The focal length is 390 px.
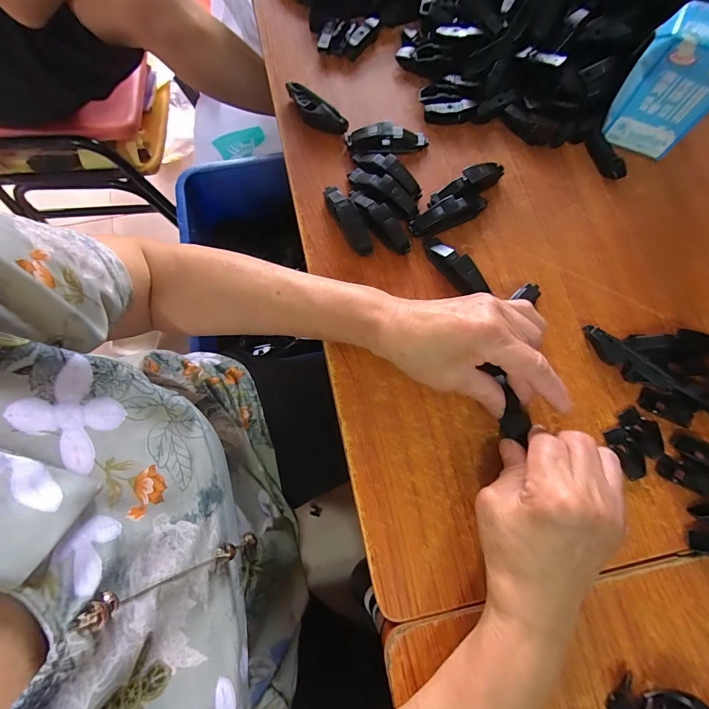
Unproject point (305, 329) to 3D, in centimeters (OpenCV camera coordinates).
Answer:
(-4.0, -2.1, 32.2)

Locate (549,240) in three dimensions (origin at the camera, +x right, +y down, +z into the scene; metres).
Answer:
(0.186, -0.110, 0.378)

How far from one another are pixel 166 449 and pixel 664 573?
37.2cm

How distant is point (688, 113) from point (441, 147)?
0.217 meters

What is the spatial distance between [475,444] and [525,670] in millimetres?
146

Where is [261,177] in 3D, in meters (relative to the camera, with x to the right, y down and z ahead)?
(-0.175, -0.334, 0.744)

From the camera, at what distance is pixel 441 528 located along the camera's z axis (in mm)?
307

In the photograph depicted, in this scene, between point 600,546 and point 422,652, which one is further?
point 422,652

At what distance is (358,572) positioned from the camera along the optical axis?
80.5 cm

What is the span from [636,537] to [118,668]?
35.1cm

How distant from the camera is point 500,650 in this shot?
0.755 ft

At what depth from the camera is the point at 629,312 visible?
14.09 inches

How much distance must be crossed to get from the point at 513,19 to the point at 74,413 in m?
0.524

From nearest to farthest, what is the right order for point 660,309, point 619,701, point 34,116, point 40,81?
point 619,701, point 660,309, point 40,81, point 34,116

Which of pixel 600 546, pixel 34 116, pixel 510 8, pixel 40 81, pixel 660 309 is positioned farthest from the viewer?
pixel 34 116

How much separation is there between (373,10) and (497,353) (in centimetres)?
41.6

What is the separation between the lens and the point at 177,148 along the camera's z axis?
1.107 meters

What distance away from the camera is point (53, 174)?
2.337 ft

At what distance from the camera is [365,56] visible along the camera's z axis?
0.438m

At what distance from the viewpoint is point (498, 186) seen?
39.3 cm

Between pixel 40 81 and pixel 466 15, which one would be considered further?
pixel 40 81

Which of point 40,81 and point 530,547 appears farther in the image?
point 40,81

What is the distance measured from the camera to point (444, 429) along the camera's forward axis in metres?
0.328
